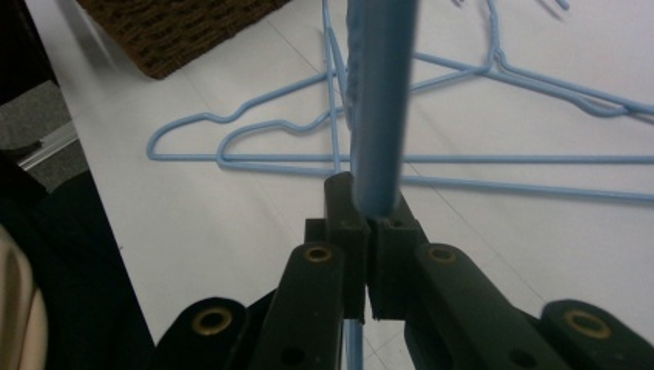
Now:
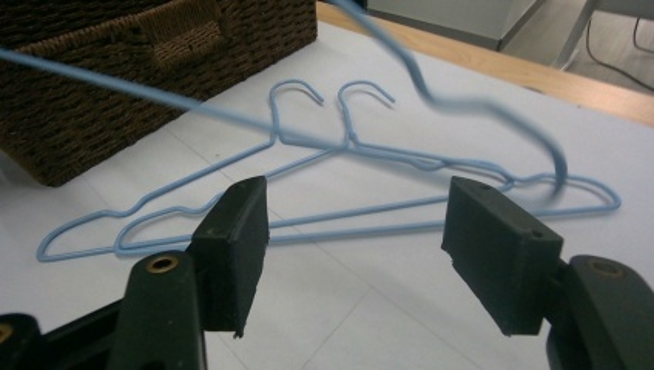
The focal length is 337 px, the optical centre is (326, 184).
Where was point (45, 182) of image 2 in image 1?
[149, 74]
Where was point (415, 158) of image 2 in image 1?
[583, 96]
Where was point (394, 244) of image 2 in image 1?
[535, 209]
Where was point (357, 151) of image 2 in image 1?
[502, 78]
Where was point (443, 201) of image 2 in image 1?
[615, 163]
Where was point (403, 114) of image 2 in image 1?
[575, 29]
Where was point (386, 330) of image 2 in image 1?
hidden
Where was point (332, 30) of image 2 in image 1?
out of view
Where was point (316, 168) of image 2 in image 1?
[445, 94]
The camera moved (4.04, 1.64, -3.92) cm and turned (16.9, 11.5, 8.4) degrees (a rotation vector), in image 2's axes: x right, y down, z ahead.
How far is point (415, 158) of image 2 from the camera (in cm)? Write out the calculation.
Same point in image 1: (583, 96)
Lens distortion: small
Corrected for the turn = (583, 96) rotated by (-16.9, -11.5, -8.4) degrees = (475, 175)
Disparity in x = 475 - 415 = 60 px
Pixels from centre = 475 - 326 = 149 px
Depth = (focal length × move right - pixels from centre × move ahead) / disparity = (337 × 4.04 - 149 × (-3.92)) / 60 = (1361.48 - (-584.08)) / 60 = 1945.56 / 60 = 32.4 cm
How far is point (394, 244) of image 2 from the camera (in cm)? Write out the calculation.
Same point in image 1: (535, 209)
Lens distortion: small
Corrected for the turn = (535, 209) rotated by (-16.9, -11.5, -8.4) degrees = (467, 281)
Disparity in x = 467 - 394 = 73 px
Pixels from centre = 467 - 326 = 141 px
Depth = (focal length × move right - pixels from centre × move ahead) / disparity = (337 × 4.04 - 141 × (-3.92)) / 73 = (1361.48 - (-552.72)) / 73 = 1914.2 / 73 = 26.2 cm
